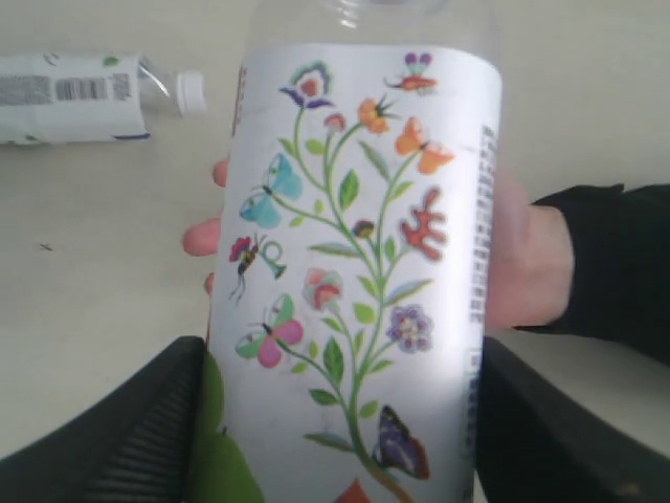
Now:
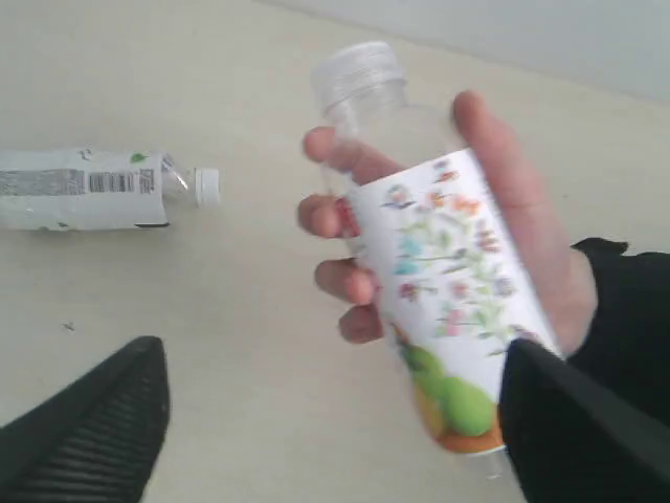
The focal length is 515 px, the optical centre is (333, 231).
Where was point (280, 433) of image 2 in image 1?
hidden
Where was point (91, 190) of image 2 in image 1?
[59, 98]
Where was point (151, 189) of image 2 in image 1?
[126, 95]
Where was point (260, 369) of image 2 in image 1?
hidden
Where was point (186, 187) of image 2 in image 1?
[167, 92]
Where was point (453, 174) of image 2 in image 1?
moved
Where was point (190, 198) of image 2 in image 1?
[171, 105]
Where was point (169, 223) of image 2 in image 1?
[148, 134]
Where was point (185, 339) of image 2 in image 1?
[177, 259]
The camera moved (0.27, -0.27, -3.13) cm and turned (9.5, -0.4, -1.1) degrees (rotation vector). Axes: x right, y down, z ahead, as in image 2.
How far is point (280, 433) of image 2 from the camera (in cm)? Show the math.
Match in image 1: hidden, so can't triangulate
Depth ≈ 37.2 cm
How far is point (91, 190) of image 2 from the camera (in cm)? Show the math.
Match in image 1: (59, 98)
Lens distortion: small
Without the rotation = (59, 98) rotated by (-9.5, 0.4, 1.1) degrees = (73, 181)
Shift in x = 73 − 91 = -18 px
Pixels from centre = 73 − 333 = -260 px
Depth = (focal length × move right − pixels from centre × move ahead) / shift = (515 × 0.27 − (-260) × (-3.13)) / (-18) = (139.05 − 813.8) / (-18) = -674.75 / (-18) = 37.5 cm
